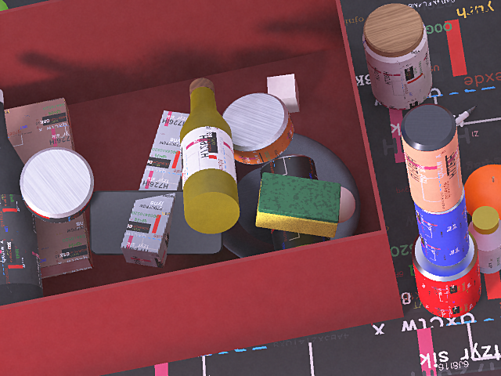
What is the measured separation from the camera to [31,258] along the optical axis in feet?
5.308

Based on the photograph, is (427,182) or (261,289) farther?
(261,289)

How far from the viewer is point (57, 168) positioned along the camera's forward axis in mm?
1622

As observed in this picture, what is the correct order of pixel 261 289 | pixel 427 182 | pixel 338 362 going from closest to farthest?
pixel 427 182 → pixel 261 289 → pixel 338 362

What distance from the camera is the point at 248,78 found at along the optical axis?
1852 mm

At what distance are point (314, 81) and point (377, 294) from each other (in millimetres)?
361

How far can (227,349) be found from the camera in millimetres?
1669

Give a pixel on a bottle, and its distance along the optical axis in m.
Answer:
[207,164], 1.530 m

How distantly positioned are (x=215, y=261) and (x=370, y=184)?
8.47 inches

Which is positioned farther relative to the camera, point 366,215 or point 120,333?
point 366,215

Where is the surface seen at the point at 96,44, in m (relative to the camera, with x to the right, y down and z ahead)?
(-0.195, -0.182, 1.775)

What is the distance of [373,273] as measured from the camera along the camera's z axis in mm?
1542

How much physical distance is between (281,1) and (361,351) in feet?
1.464

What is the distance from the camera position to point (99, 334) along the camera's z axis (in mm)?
1586

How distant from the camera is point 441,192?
139.7cm

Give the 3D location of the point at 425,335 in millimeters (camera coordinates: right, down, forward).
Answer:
(205, 173, 1637)

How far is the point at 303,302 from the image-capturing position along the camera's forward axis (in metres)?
1.584

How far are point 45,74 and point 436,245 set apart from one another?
597 mm
